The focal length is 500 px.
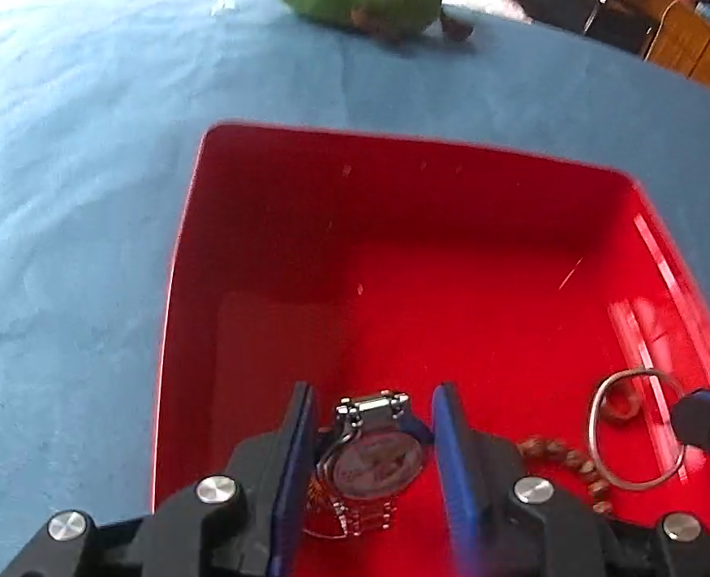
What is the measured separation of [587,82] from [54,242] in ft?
1.789

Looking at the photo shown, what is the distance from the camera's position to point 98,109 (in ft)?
1.042

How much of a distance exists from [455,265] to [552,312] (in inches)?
2.58

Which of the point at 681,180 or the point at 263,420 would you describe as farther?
the point at 681,180

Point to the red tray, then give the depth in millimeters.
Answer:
(414, 248), 291 millimeters

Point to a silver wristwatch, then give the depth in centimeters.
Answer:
[369, 467], 12.1 centimeters

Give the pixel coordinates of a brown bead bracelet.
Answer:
(568, 463)

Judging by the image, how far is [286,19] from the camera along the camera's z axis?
1.454 feet

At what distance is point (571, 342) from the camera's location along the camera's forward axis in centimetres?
27.2

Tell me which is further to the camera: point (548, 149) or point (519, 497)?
point (548, 149)

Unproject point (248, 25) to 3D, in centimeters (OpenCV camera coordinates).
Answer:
(-10.4, -25.1, 42.4)

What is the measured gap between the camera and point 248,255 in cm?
26.5

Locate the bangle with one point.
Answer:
(592, 423)

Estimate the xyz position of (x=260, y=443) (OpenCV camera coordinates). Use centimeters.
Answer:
(-1.9, 3.1, 9.6)

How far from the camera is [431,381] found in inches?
9.52

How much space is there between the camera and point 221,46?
39.2 centimetres

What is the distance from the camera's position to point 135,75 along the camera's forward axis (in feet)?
1.144

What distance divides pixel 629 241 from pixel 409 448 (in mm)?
228

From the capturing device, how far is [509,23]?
21.79 inches

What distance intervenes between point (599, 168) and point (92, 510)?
1.031ft

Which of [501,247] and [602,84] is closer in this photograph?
[501,247]
